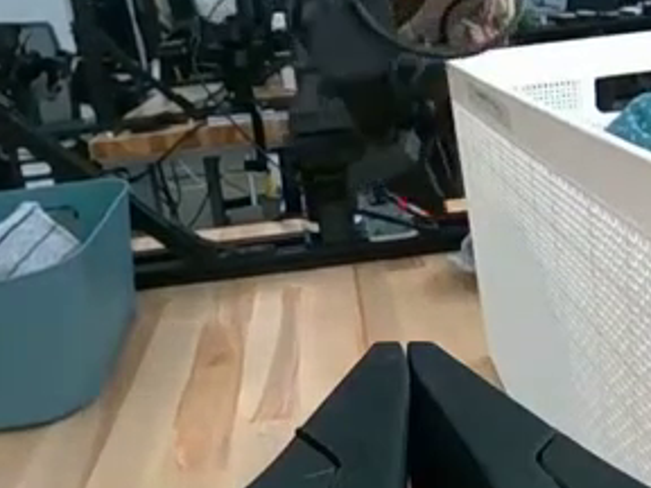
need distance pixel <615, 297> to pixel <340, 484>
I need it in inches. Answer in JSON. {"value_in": 7.8}
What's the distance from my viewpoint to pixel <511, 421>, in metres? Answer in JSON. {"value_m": 0.077}
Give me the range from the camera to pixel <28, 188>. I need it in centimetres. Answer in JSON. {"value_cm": 77.0}
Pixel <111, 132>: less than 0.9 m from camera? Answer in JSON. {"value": false}
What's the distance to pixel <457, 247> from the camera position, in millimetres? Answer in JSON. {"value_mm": 763}
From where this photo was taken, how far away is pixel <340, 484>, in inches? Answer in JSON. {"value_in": 2.5}
